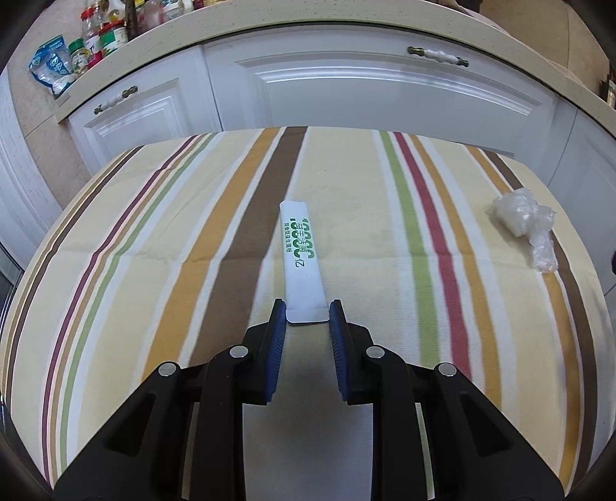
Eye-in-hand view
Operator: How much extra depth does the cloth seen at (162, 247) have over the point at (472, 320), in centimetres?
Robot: 5.5
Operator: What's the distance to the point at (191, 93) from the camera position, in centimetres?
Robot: 30.9
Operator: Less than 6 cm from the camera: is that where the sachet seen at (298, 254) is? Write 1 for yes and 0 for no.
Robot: 0
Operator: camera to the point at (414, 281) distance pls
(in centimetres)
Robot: 13.6
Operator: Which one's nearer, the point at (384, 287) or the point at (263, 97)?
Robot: point at (384, 287)
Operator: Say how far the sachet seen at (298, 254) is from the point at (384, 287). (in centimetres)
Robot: 5.5
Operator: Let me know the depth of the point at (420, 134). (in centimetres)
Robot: 38.8
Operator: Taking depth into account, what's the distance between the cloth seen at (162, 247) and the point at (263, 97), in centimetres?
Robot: 31.5
